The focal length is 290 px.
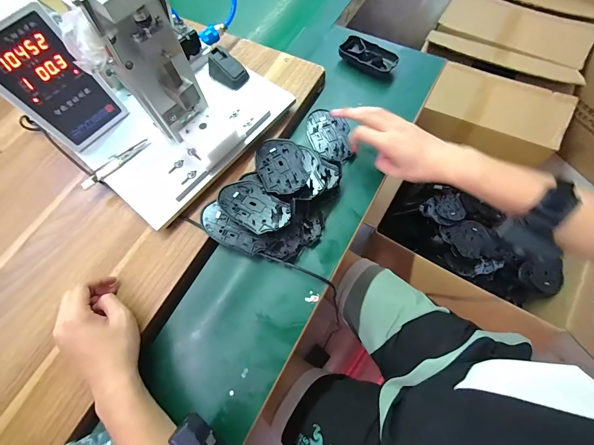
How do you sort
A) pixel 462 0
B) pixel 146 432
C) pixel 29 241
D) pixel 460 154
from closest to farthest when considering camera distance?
pixel 146 432
pixel 460 154
pixel 29 241
pixel 462 0

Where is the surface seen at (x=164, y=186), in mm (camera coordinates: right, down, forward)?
(-195, -53, 424)

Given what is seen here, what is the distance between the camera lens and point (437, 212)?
33.02 inches

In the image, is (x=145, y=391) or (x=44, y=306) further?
(x=44, y=306)

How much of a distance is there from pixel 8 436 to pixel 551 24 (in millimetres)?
1681

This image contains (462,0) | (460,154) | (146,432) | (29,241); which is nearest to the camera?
(146,432)

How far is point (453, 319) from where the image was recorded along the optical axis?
0.525m

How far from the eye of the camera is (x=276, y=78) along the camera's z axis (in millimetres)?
534

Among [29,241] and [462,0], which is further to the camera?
[462,0]

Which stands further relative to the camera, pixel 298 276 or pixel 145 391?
pixel 298 276

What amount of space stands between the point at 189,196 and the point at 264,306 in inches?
7.68

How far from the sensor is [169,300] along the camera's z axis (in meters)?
0.406

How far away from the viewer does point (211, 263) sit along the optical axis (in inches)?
17.09

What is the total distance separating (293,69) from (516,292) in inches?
33.29

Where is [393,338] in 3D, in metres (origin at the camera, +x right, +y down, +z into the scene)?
(0.176, 0.212, 0.528)

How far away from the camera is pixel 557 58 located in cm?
105.3

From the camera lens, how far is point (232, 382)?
0.378m

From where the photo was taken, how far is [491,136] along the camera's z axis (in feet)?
2.936

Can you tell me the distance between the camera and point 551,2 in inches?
44.26

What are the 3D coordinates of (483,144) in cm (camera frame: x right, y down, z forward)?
(59.9, -25.0, 92.6)

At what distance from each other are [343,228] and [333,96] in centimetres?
26.4

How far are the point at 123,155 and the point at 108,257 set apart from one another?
0.532 ft

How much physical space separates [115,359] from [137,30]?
1.147 feet
